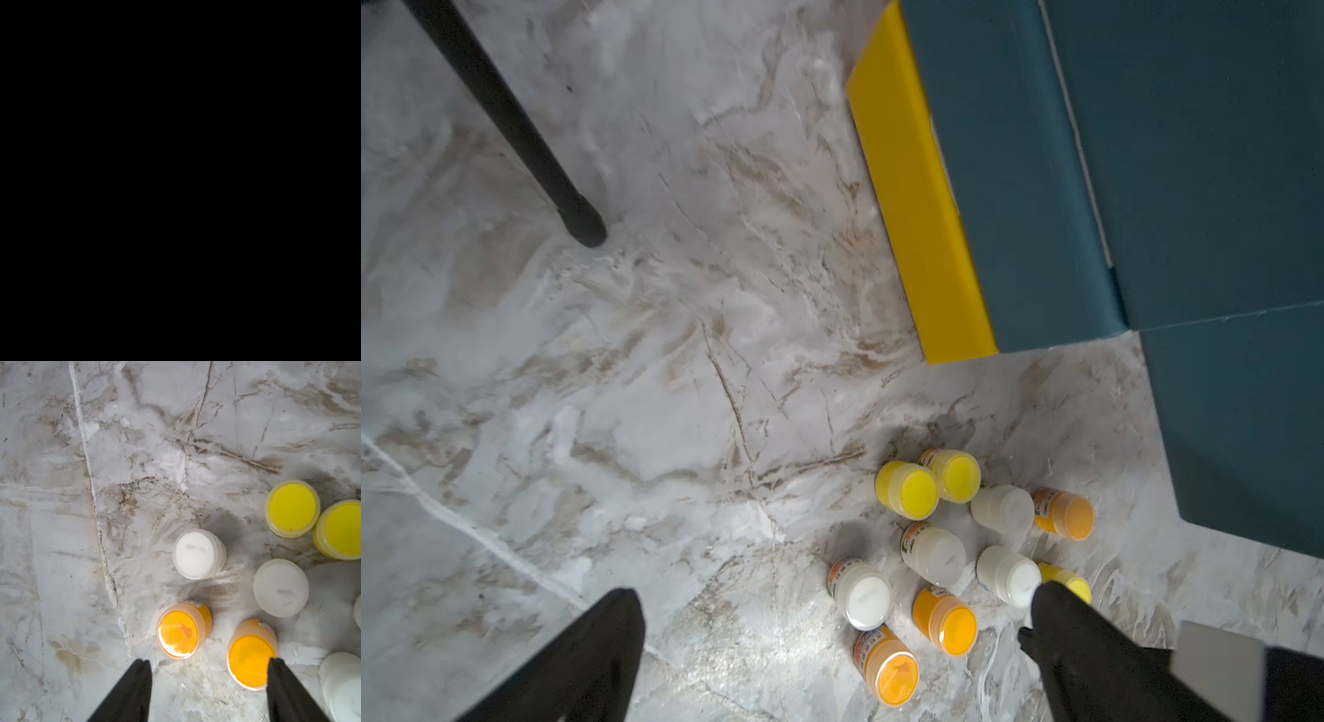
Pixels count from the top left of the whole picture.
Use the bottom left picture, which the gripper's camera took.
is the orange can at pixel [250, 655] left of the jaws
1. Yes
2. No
2

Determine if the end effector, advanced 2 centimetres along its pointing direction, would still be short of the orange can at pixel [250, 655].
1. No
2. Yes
2

